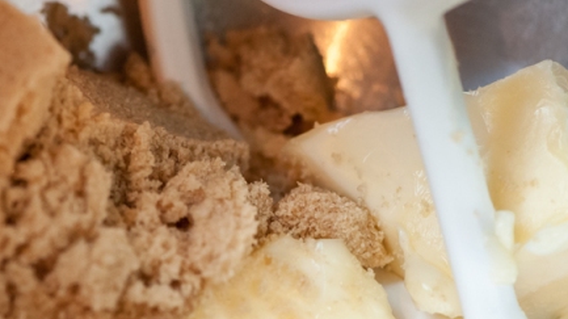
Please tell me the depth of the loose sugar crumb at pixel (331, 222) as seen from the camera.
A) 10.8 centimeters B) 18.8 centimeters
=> B
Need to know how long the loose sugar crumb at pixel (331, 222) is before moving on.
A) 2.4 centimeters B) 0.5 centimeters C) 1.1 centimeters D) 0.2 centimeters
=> A
